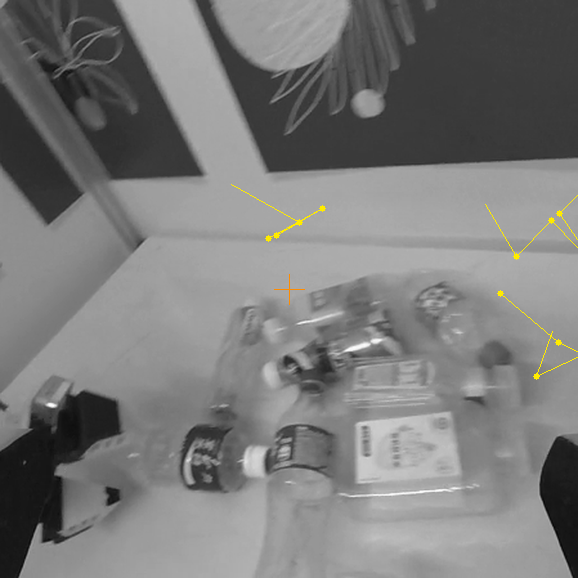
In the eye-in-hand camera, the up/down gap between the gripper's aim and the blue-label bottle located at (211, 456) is 30.5 cm down.
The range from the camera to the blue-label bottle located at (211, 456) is 48.8 cm.
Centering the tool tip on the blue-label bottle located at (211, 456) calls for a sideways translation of 7.8 cm to the left.
